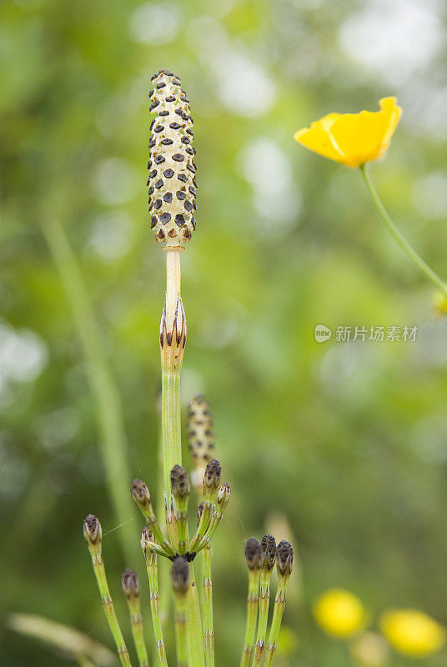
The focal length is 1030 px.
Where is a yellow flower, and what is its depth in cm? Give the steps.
Pixel: (353, 134)
Opposite edges: (303, 145), (398, 122)
Size in the image = sqrt((398 - 303)^2 + (145 - 122)^2) = 98 px
Real size ≈ 2.0 cm
Depth = focal length * real size / size in the image = 1030 * 2.0 / 98 = 21.0 cm
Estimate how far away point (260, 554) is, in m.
0.182
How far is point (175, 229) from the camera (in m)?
0.181
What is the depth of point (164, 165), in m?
0.180
